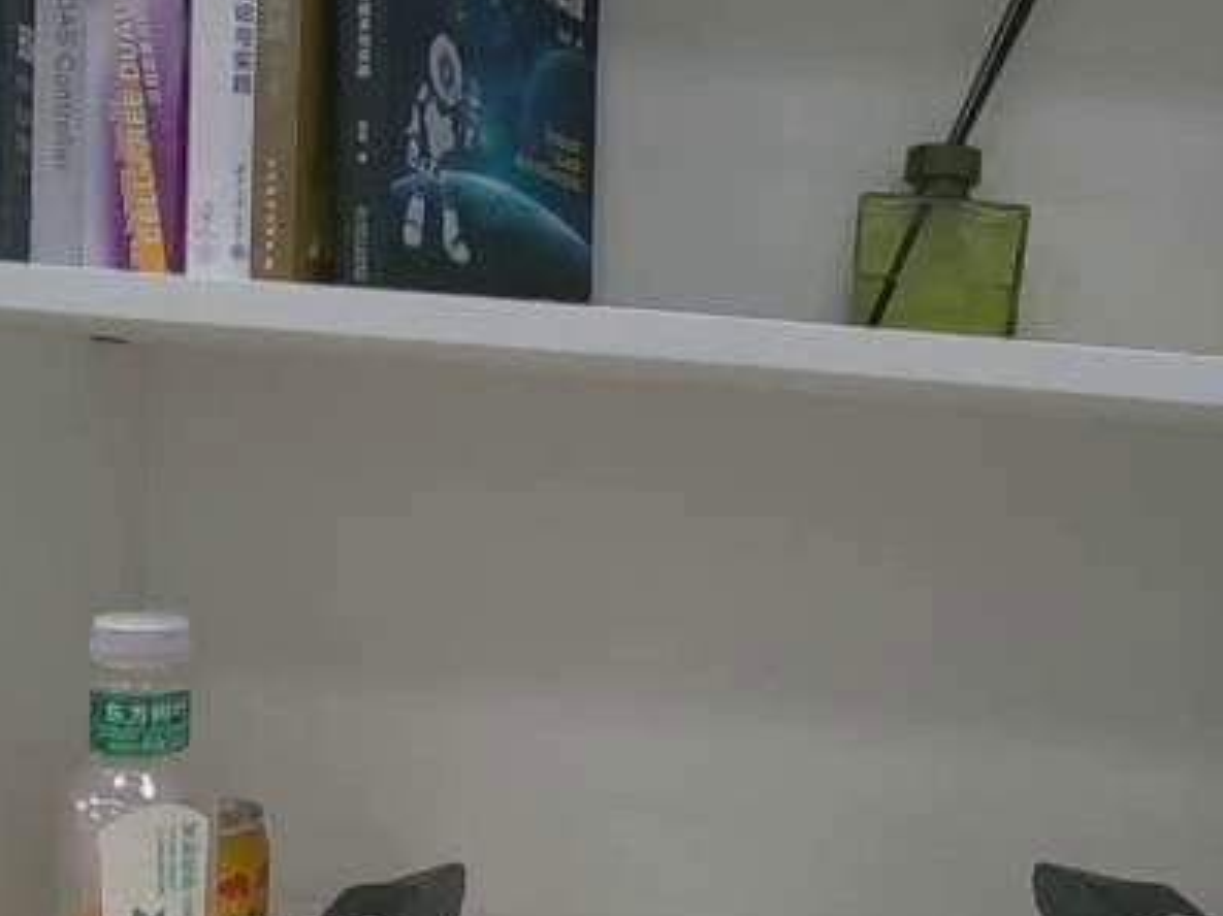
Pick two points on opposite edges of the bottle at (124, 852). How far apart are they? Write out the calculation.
Real size ~ 5.8 cm
Edge pixels: (63, 852), (208, 852)
Size in pixels = 208 - 63 = 145 px
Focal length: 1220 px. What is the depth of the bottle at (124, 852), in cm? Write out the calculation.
Distance from the camera = focal length * real size / size in pixels = 1220 * 5.8 / 145 = 48.8 cm
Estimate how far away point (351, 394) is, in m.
0.698
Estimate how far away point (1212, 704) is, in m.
0.708
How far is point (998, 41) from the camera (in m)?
0.642
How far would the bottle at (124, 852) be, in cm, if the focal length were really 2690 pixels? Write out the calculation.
Distance from the camera = focal length * real size / size in pixels = 2690 * 5.8 / 145 = 107.6 cm
